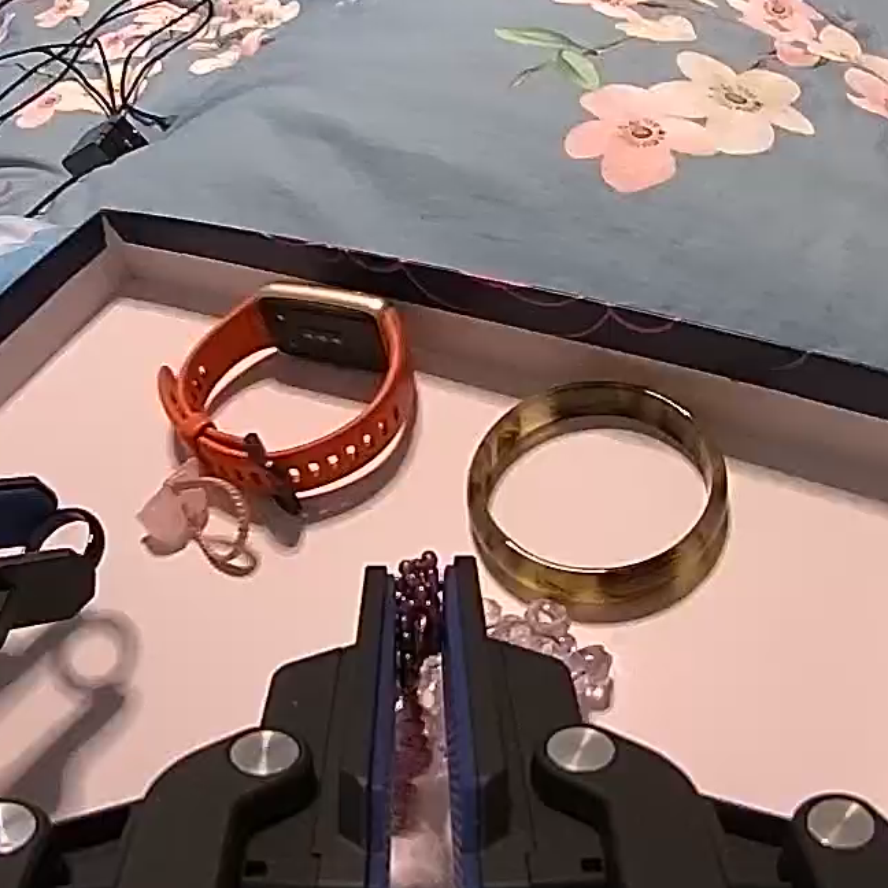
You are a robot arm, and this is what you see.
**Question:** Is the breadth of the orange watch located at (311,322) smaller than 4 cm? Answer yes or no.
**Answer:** No.

